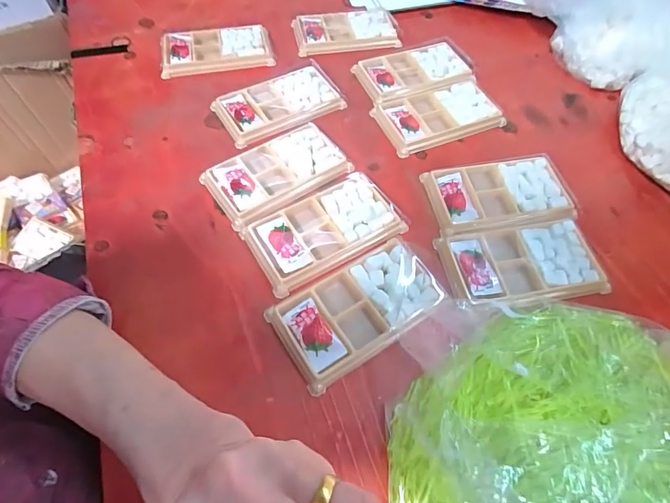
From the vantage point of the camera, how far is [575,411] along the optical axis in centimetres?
27.3

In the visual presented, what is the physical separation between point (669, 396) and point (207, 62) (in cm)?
55.6

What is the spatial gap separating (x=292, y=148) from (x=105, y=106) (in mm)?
234

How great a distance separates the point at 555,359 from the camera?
0.300 metres

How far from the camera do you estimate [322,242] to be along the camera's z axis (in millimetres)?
367

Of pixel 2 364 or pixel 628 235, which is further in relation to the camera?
pixel 628 235

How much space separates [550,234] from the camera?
1.205 ft

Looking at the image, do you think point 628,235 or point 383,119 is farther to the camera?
point 383,119

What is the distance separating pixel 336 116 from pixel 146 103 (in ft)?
0.736

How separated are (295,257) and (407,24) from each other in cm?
44.4

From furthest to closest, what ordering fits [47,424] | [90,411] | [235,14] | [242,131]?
[235,14], [242,131], [47,424], [90,411]

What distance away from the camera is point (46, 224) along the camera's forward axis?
0.644m

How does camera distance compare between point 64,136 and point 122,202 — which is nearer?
point 122,202

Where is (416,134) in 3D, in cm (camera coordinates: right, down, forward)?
(8.9, -12.7, 43.8)

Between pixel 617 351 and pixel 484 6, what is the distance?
518mm

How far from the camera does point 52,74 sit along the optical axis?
0.630m

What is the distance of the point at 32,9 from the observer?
1233mm

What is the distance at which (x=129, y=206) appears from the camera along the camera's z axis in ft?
1.289

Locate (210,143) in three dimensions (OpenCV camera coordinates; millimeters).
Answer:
(-136, -118, 446)

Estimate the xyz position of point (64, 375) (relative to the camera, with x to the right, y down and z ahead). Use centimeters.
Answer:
(-15.2, 7.0, 23.2)

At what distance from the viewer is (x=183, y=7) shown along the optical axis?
1.971 ft

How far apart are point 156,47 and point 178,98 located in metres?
0.119

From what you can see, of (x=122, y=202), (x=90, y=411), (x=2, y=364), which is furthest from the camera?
(x=122, y=202)
